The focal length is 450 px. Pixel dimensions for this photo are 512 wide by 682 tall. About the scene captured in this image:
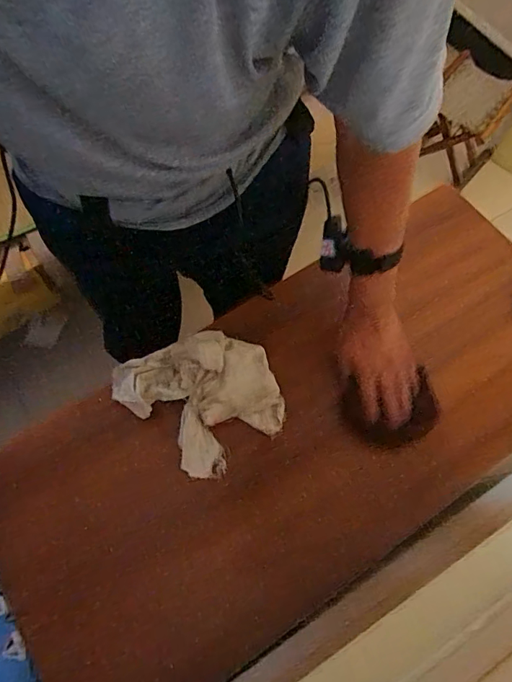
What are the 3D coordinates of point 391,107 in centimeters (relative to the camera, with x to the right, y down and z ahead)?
(9.3, -15.9, 30.8)

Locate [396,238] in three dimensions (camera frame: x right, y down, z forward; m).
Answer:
(0.161, -0.117, 0.516)

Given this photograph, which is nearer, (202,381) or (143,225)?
(143,225)

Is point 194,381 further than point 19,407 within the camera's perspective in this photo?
No

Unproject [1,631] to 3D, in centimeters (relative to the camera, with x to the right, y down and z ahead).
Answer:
(-28.9, 33.1, 51.5)

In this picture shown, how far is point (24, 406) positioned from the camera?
1127mm

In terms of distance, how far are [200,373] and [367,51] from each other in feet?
1.433

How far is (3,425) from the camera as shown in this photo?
3.552ft

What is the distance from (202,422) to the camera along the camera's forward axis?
0.622 m

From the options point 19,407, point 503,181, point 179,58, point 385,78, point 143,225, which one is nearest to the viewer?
point 179,58

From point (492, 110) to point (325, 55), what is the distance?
52.52 inches

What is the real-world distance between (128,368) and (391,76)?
19.43 inches

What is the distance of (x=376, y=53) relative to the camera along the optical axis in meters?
0.275

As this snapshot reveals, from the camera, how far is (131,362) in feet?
2.149

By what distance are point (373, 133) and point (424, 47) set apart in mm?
74

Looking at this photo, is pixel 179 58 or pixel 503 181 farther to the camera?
pixel 503 181

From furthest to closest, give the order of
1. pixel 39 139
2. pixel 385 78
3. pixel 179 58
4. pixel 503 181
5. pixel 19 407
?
pixel 503 181, pixel 19 407, pixel 39 139, pixel 385 78, pixel 179 58

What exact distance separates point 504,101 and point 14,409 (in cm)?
160.9

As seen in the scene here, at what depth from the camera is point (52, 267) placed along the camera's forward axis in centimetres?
104.3

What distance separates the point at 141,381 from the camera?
2.078 feet

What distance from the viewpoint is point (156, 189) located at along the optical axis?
444mm

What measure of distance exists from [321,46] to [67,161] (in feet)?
0.711

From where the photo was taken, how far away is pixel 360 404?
24.71 inches
